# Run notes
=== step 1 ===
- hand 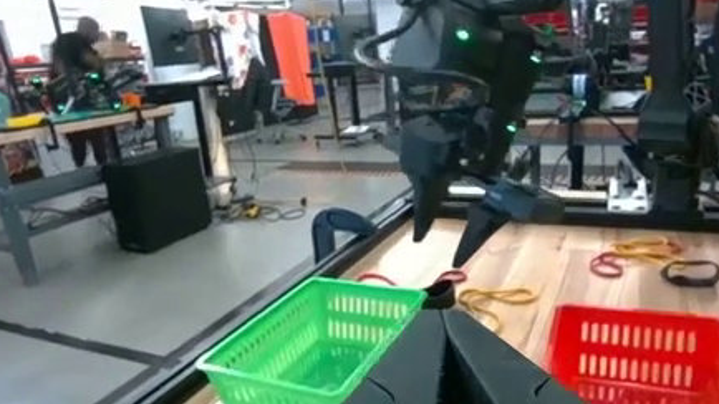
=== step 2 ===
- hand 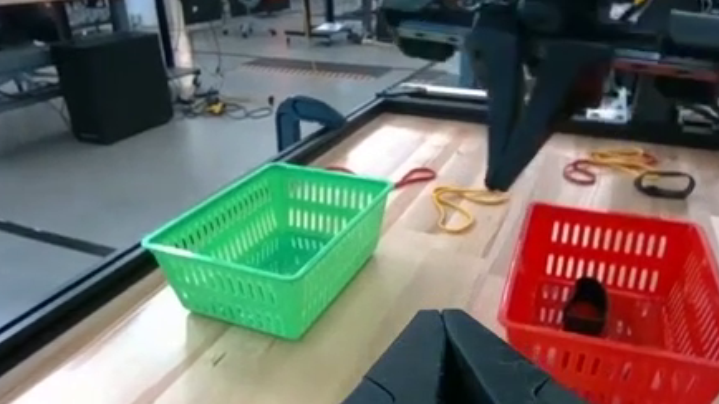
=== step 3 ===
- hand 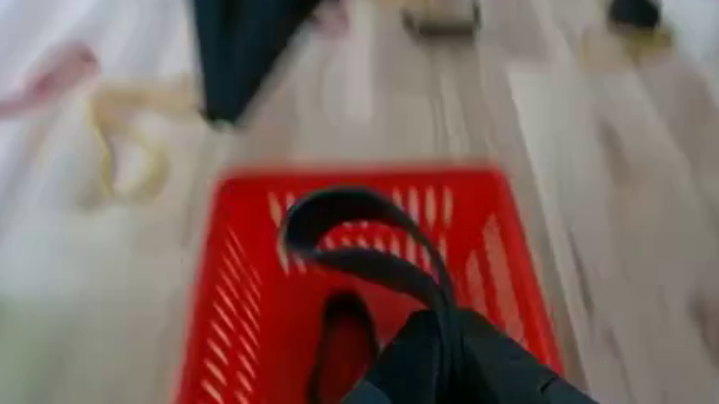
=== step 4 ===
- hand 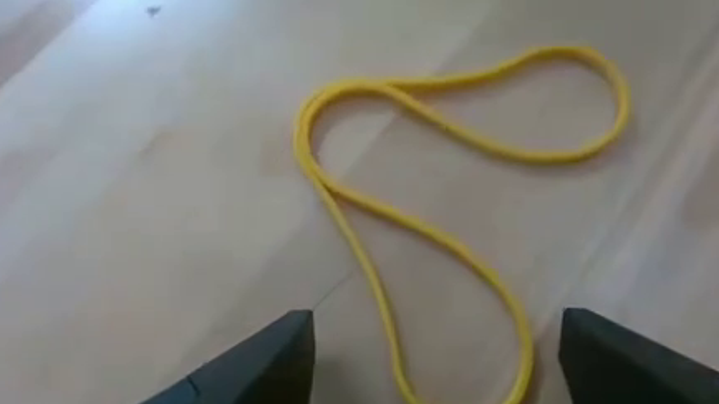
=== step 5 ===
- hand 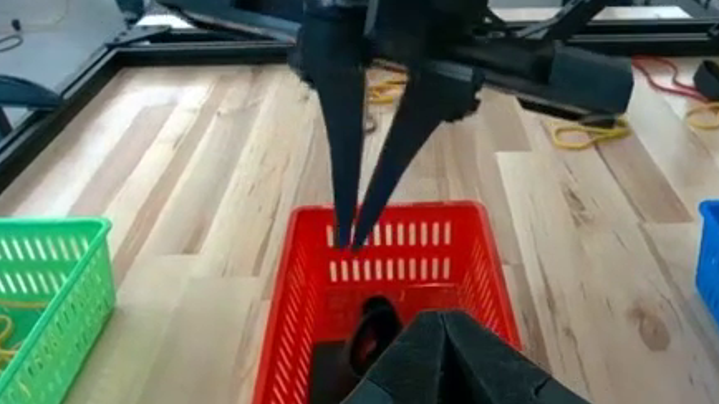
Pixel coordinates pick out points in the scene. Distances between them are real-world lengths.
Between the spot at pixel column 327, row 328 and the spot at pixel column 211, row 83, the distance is 39 centimeters.
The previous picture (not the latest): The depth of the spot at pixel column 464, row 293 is 11 centimeters.
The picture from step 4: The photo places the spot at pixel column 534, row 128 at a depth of 12 centimeters.
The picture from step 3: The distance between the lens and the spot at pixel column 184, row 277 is 25 centimeters.
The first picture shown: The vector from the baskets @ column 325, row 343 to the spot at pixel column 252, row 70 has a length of 479 centimeters.
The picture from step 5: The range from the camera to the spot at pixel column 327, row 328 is 31 centimeters.
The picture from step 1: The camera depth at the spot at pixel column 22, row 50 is 397 centimeters.
